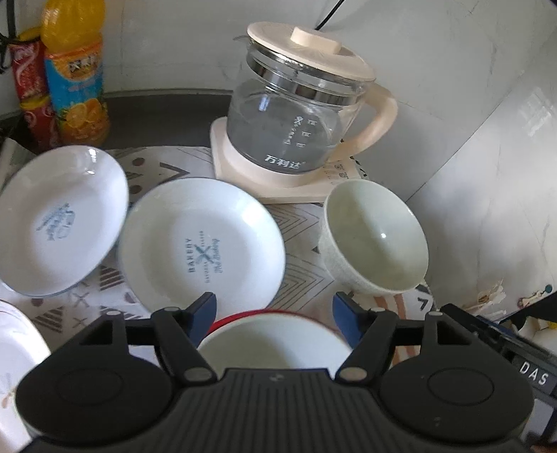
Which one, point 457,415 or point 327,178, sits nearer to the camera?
point 457,415

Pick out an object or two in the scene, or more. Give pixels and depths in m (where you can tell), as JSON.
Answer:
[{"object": "pale bowl", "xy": [375, 242], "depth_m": 0.368}, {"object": "flowered plate", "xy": [12, 370]}, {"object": "red-rimmed bowl", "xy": [275, 338]}, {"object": "glass kettle", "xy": [300, 121]}, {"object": "tabletop", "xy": [300, 277], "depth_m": 0.314}, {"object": "bakery plate", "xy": [204, 249], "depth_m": 0.293}]

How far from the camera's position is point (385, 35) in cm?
35.6

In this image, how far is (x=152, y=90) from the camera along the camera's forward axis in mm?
351

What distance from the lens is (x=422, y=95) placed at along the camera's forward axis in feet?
1.670

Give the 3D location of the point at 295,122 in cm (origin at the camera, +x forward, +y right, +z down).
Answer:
(26.0, 1.8, -10.7)

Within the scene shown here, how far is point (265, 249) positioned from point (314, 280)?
0.240ft

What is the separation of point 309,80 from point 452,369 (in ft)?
0.813

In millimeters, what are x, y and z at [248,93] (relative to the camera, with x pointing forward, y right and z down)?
(261, -33, -145)

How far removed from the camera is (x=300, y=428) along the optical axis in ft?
0.135

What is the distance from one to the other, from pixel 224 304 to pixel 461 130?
0.847 m

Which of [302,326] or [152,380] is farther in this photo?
[302,326]

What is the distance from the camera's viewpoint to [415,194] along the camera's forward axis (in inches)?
38.30

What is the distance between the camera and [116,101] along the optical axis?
326 millimetres

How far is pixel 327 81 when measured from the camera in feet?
0.737

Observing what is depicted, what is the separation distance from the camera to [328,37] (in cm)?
24.2

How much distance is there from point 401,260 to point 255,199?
0.209 metres

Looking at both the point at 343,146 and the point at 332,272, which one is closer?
the point at 332,272
